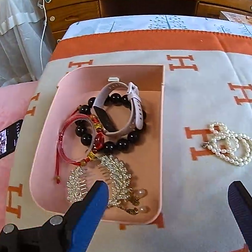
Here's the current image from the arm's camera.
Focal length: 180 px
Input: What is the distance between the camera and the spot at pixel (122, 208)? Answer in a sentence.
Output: The z-distance from the camera to the spot at pixel (122, 208) is 17.4 cm.
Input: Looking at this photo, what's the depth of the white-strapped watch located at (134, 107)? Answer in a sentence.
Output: The camera sees the white-strapped watch located at (134, 107) at a depth of 19.4 cm.
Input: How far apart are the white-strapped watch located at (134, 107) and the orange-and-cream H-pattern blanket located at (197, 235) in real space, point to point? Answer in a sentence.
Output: The orange-and-cream H-pattern blanket located at (197, 235) lies at a distance from the white-strapped watch located at (134, 107) of about 15.0 cm.
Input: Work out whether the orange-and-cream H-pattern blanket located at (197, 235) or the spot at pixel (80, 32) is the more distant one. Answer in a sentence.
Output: From the camera's viewpoint, the farther of the orange-and-cream H-pattern blanket located at (197, 235) and the spot at pixel (80, 32) is the spot at pixel (80, 32).
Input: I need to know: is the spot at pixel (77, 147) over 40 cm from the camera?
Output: No
